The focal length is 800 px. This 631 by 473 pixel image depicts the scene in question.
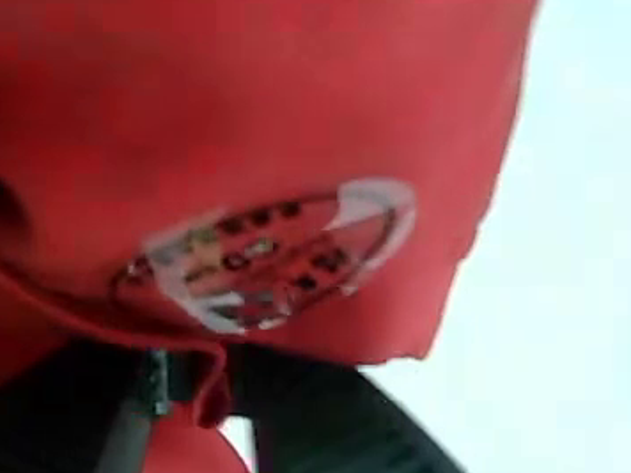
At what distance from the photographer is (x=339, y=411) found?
107 mm

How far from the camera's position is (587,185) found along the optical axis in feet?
0.482

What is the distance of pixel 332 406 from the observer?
10.8 centimetres

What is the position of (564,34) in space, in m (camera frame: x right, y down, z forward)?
(0.039, -0.032, 0.134)

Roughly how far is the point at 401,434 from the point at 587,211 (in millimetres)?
67

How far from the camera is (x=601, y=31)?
0.134m

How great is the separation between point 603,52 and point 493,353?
0.060 m

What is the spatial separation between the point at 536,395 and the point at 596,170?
0.048 m

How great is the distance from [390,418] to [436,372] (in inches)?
2.36

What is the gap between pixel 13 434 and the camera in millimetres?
94

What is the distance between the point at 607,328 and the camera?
0.162 meters

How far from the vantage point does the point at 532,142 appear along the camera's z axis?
14.2cm

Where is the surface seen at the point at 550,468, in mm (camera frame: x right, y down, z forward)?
(47, 47, 177)

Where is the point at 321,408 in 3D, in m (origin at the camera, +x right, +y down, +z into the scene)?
(0.001, 0.022, 0.107)

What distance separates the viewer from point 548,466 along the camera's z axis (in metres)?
0.177

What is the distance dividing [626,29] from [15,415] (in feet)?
0.357

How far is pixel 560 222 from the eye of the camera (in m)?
0.150
